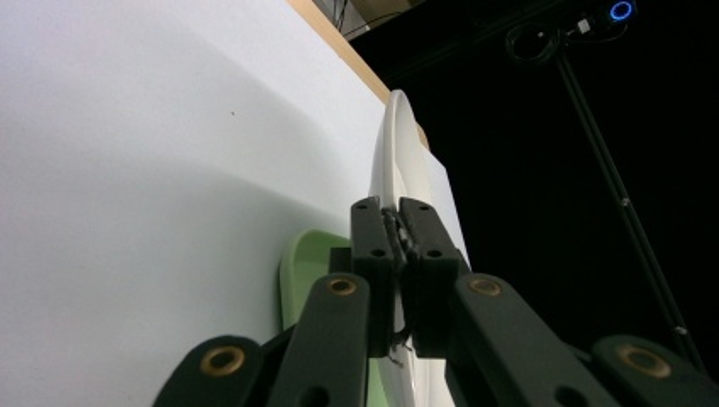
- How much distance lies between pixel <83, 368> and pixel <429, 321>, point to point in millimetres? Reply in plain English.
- That's roughly 125 millimetres.
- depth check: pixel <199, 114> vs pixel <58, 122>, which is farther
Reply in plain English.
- Pixel <199, 114> is the more distant one.
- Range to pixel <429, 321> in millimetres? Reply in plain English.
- Approximately 82 millimetres.
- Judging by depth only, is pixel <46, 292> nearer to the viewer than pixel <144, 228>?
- yep
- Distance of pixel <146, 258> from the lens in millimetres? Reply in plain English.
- The depth is 159 millimetres.
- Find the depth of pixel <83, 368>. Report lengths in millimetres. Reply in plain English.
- 128 millimetres, roughly.
